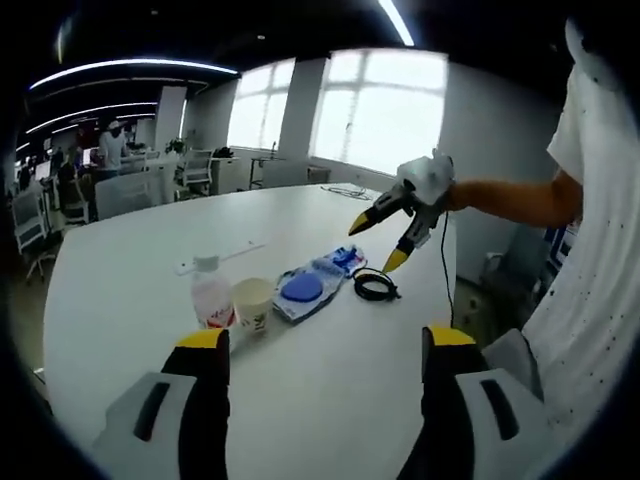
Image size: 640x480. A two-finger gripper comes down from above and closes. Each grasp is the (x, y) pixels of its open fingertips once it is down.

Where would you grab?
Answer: [[373, 289], [384, 307]]

